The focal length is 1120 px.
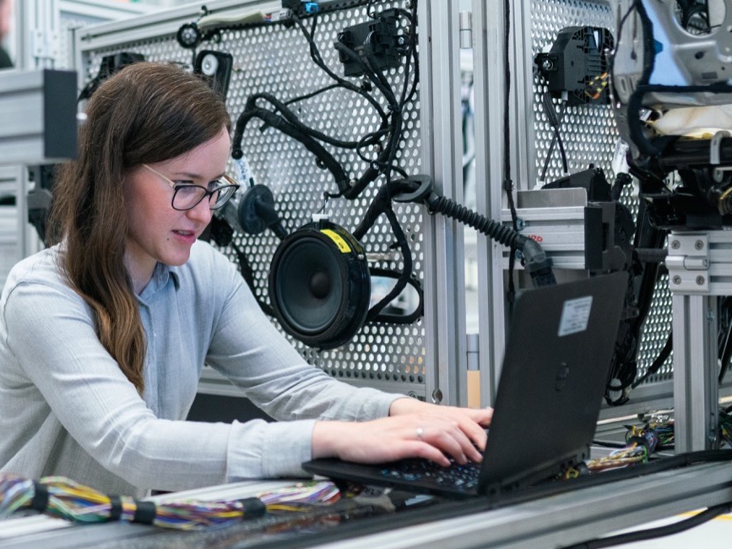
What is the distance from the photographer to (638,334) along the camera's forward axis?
1.61m

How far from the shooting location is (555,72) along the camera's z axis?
1.56m

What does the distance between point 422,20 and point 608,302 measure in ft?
1.98

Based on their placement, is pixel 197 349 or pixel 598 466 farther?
pixel 197 349

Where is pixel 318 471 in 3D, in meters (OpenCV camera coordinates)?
(-0.04, 0.18, 1.04)

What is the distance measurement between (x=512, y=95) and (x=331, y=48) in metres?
0.33

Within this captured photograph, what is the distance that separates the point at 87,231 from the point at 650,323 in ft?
2.75

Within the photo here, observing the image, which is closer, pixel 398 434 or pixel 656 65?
pixel 398 434

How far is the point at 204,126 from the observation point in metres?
1.35

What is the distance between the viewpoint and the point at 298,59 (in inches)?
69.5

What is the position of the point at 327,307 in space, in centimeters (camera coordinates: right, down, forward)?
(-6, 5, 164)

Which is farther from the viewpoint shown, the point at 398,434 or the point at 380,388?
the point at 380,388

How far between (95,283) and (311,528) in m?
0.53

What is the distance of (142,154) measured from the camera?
1.33m

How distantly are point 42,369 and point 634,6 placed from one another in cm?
77

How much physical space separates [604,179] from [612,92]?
0.20m

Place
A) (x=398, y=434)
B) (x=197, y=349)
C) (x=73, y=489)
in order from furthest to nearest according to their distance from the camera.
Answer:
(x=197, y=349) → (x=398, y=434) → (x=73, y=489)

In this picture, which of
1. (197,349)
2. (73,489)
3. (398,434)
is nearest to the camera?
(73,489)

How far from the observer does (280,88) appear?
1799 millimetres

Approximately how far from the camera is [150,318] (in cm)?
142

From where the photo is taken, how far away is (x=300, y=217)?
1763 mm

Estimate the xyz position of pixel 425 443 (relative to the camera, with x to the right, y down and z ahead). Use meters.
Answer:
(0.06, 0.16, 1.07)

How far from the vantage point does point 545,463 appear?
3.61ft
